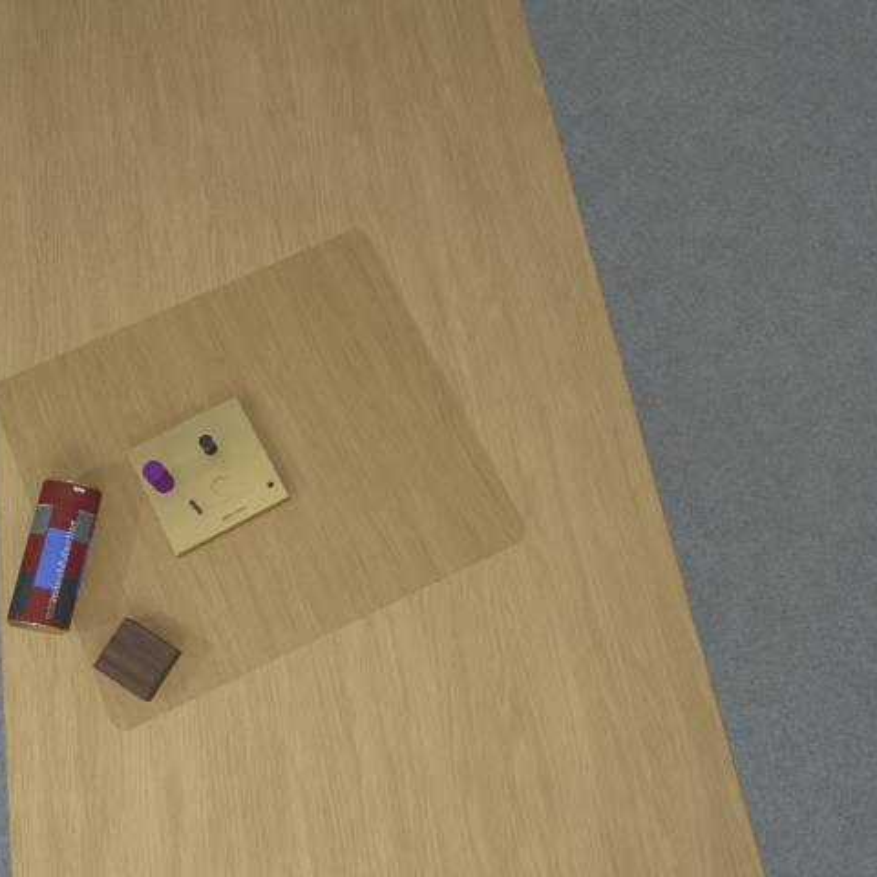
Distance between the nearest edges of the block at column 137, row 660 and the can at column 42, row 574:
3.6 cm
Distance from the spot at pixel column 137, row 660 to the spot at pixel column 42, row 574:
11.0 cm
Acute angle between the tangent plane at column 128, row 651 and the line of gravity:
90 degrees
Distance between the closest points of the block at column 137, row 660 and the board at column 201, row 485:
6.7 cm
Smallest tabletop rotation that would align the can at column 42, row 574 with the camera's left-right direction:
83 degrees
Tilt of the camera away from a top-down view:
18 degrees
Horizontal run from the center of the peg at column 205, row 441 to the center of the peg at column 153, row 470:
5.3 cm
